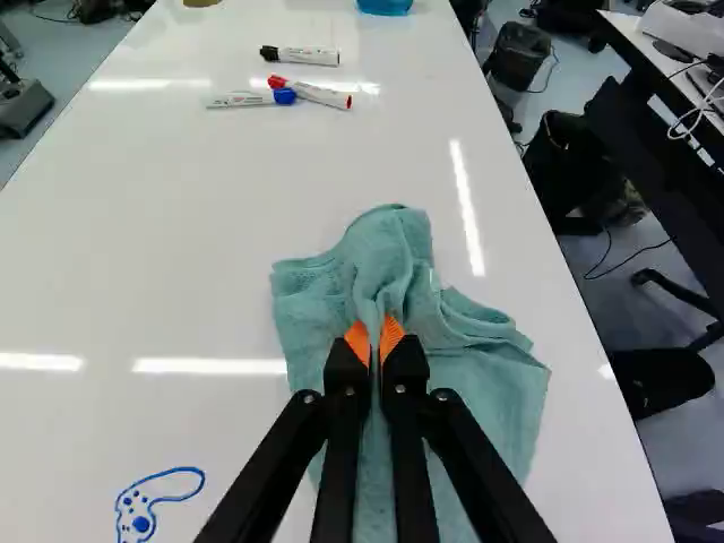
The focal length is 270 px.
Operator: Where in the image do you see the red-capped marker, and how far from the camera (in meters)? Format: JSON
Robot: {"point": [316, 94], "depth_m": 0.360}
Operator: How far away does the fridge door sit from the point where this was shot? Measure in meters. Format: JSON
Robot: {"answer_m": null}
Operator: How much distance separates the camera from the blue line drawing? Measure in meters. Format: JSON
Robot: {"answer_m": 0.163}
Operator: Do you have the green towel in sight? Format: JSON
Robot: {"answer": true}
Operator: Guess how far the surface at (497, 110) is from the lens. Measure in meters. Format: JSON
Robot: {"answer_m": 0.385}
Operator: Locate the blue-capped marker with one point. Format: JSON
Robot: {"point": [244, 98]}
